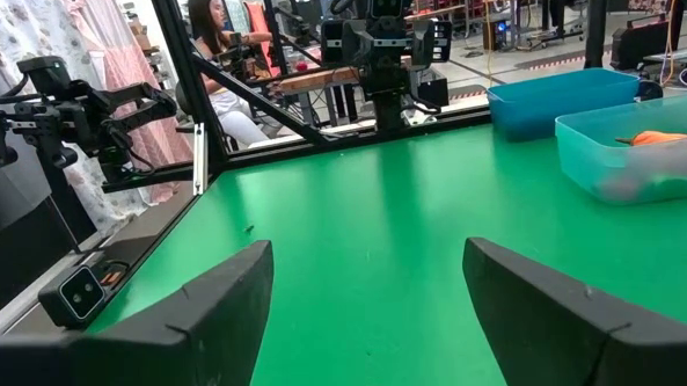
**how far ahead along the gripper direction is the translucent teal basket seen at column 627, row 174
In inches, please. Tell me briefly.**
10.3 in or so.

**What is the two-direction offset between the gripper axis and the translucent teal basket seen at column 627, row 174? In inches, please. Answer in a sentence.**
You'd move 11.5 in right and 2.2 in down.

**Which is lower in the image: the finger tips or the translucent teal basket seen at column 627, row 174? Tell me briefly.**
The finger tips are lower in the image.

